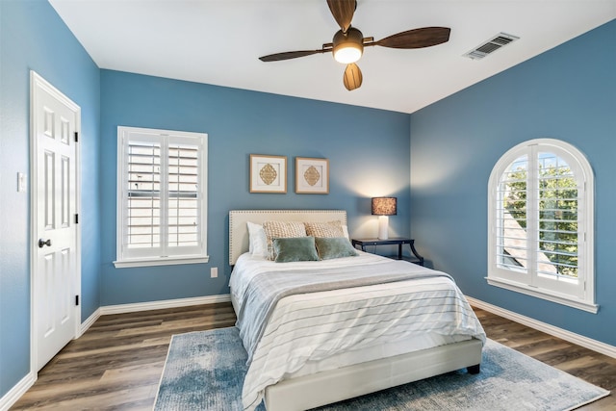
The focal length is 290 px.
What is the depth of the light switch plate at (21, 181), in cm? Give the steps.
Endpoints: (21, 172), (21, 192)
Actual size ≈ 13.7 cm
Size in pixels = 192 - 172 = 20 px
Distance = focal length × actual size / size in pixels = 290 × 13.7 / 20 = 198.7 cm
